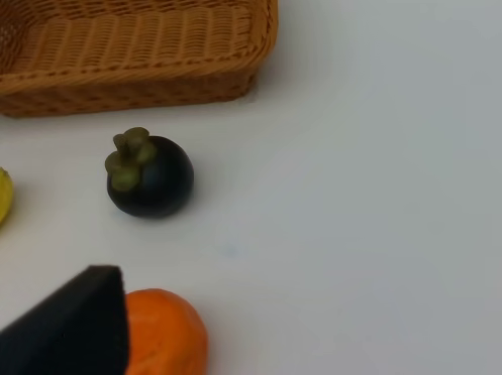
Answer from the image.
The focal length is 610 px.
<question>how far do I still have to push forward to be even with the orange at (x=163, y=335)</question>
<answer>Around 7.4 inches to go.</answer>
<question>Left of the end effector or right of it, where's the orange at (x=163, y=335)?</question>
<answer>Looks like left.</answer>
